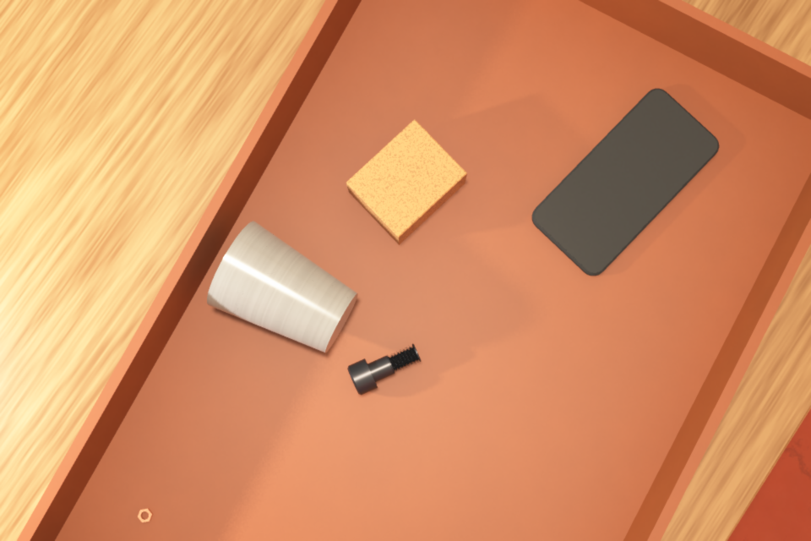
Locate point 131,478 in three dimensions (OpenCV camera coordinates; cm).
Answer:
(-21.2, 16.1, 89.2)

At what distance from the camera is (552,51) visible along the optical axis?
932 mm

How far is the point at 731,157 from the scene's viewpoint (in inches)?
36.24

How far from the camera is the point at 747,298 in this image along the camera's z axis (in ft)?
2.965

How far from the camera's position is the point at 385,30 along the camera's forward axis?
0.936m

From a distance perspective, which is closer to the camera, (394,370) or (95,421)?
(95,421)

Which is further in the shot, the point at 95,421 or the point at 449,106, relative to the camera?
the point at 449,106

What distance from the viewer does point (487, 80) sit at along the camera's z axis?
3.050 feet

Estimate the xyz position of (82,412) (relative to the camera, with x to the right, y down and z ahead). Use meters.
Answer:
(-0.253, 0.111, 0.902)

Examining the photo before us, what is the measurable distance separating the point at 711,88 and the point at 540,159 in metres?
0.150

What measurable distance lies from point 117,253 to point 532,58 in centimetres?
36.8

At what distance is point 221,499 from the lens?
89.0 centimetres

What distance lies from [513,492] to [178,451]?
26.1 centimetres

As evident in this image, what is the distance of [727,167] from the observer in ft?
3.017

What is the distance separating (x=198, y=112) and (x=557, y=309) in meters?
0.329

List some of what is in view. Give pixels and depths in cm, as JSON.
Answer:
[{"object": "box", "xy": [406, 182], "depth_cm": 87.8}, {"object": "phone", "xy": [625, 182], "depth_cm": 91.0}]

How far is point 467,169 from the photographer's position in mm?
921
